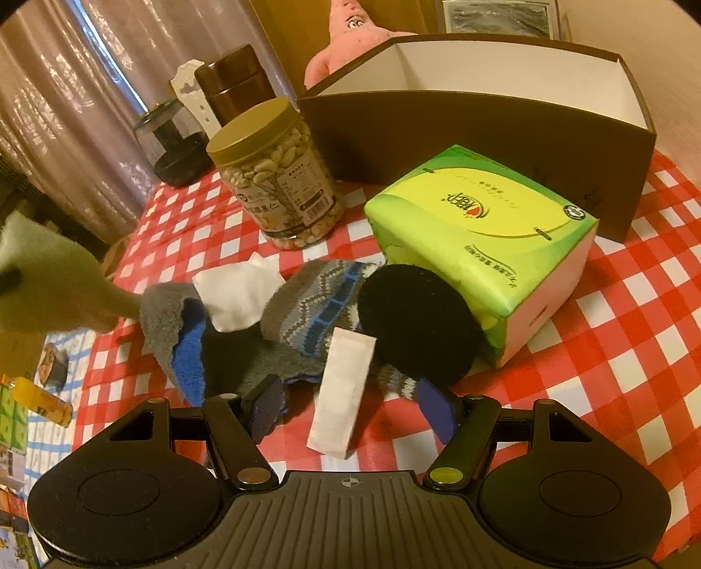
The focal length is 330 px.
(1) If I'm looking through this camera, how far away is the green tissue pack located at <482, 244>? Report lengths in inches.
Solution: 6.5
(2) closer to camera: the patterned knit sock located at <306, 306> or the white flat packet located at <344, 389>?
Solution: white flat packet
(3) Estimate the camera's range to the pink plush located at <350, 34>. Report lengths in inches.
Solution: 15.9
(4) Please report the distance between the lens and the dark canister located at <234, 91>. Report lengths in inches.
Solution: 16.7
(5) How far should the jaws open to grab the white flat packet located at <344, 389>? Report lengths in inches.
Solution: 1.2
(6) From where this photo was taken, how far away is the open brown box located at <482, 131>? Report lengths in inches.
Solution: 8.8
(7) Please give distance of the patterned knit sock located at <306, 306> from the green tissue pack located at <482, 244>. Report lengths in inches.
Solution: 5.3
